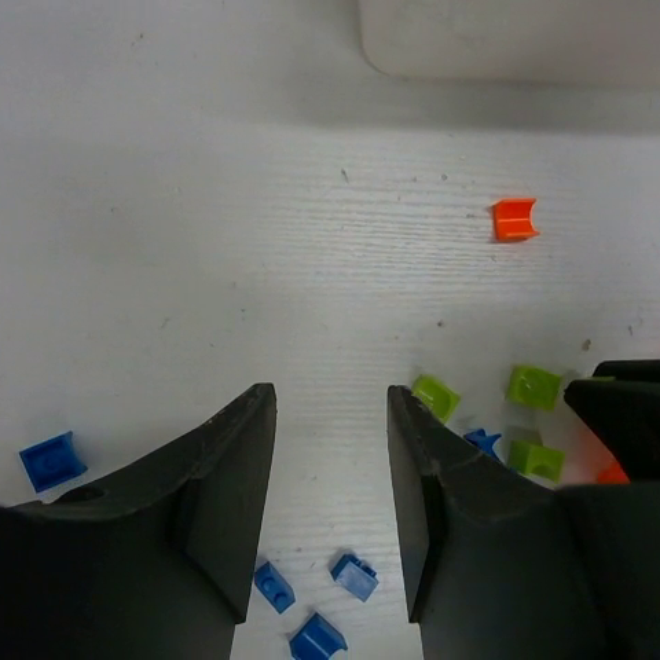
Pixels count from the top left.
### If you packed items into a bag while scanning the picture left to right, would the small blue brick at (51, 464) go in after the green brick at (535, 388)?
No

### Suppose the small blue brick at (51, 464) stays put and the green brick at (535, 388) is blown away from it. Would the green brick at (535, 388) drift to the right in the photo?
Yes

